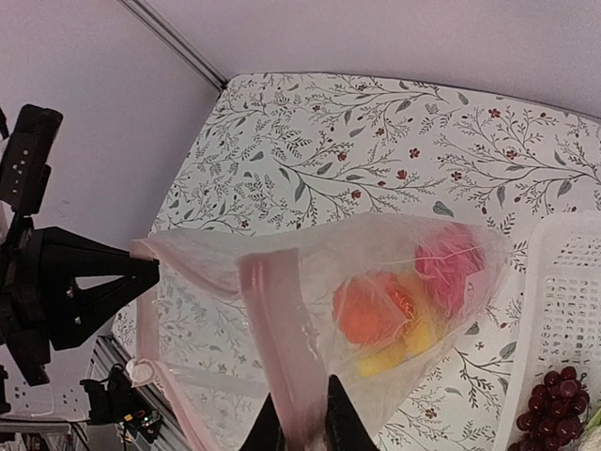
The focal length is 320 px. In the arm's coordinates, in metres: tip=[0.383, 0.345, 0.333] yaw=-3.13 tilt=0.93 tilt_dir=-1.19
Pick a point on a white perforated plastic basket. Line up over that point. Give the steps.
White perforated plastic basket: at (560, 324)
Where the gripper would land: (421, 354)
Offset right in the image ≈ 0.181 m
Offset up in the image ≈ 0.006 m
Image right, in the arm's axes = (cos(yaw), sin(yaw)) = (cos(-3.13), sin(-3.13)) = (-1.000, -0.012)
Image up, in the arm's axes = (-sin(yaw), cos(yaw)) = (0.012, -1.000)
Move = offset right × image right + offset up × image up = 0.181 × (-1.000, -0.012) + 0.006 × (0.012, -1.000) = (-0.181, -0.008) m
Goal = tip + move = (0.383, 0.345) + (-0.181, -0.008) = (0.202, 0.337) m
Distance to move = √((-0.181)² + (-0.008)²) = 0.181 m
Lined up already (within 0.02 m)? 0.181 ≥ 0.02, so no
